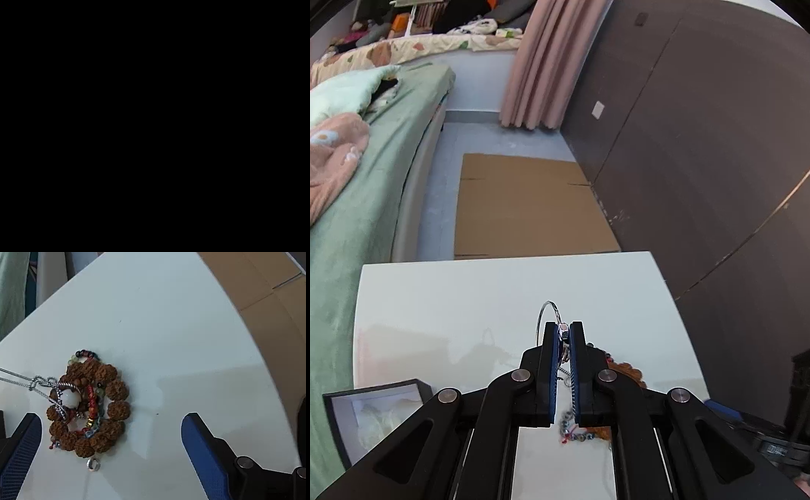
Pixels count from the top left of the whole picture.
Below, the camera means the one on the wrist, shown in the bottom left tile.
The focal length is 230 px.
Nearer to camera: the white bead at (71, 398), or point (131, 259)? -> The white bead at (71, 398).
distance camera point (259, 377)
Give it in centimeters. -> 15.0cm.
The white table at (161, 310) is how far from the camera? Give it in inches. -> 8.1in.
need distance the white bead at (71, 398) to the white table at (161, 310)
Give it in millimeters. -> 118mm.
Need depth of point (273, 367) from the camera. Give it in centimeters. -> 54.4cm.
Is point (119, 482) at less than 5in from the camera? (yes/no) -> No.
